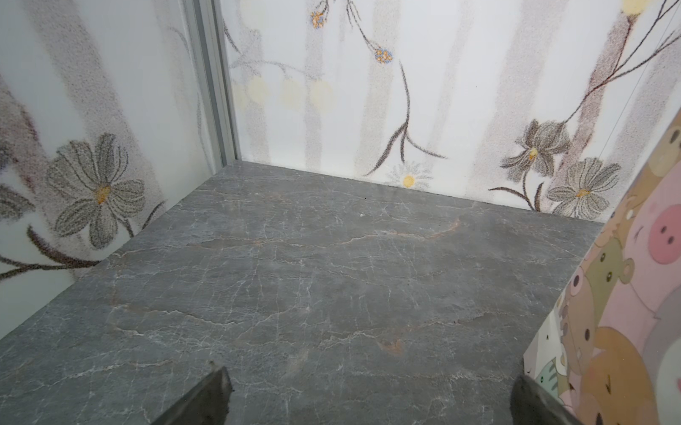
more distant of the spot at (167, 397) / the spot at (388, 137) = spot at (388, 137)
the spot at (360, 239) distance from lens (cm) = 33.7
the spot at (468, 147) camera distance (cm) = 44.2
the spot at (324, 207) range from camera (cm) = 39.0
viewer distance to the spot at (310, 198) (cm) = 40.6
camera depth of the spot at (257, 1) (cm) = 41.1
